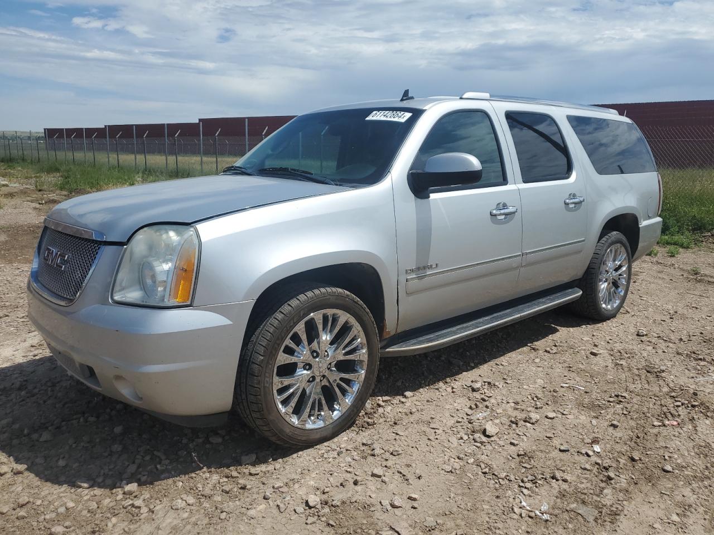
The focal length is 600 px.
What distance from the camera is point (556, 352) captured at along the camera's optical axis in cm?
473

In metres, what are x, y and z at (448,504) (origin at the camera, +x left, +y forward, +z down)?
(-0.42, 2.76, 1.09)

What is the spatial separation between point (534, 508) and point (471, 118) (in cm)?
253

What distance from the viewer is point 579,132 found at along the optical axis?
506 cm

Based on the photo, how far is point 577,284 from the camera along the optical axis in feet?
17.2

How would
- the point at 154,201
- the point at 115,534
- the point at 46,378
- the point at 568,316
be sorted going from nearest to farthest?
the point at 115,534, the point at 154,201, the point at 46,378, the point at 568,316

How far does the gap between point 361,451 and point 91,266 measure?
1670mm

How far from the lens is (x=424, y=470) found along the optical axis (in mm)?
3037

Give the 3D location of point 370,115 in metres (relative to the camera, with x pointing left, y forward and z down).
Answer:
(-0.09, 4.05, -1.03)

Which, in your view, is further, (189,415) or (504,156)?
(504,156)

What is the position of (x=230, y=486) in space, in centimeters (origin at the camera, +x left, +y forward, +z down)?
(61, 288, 105)

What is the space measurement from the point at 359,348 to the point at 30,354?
2.62 m

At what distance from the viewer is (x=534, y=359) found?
4582 millimetres

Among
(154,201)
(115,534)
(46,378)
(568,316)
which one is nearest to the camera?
(115,534)

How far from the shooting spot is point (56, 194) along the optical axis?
1573cm

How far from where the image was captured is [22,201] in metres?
14.0

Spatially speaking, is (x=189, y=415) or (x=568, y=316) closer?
(x=189, y=415)

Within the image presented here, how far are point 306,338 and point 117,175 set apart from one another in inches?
728

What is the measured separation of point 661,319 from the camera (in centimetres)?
560

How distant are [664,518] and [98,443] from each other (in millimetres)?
2814

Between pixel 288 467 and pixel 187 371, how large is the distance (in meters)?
0.77

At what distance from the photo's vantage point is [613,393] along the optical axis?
3.96 metres

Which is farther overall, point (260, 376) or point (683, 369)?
point (683, 369)
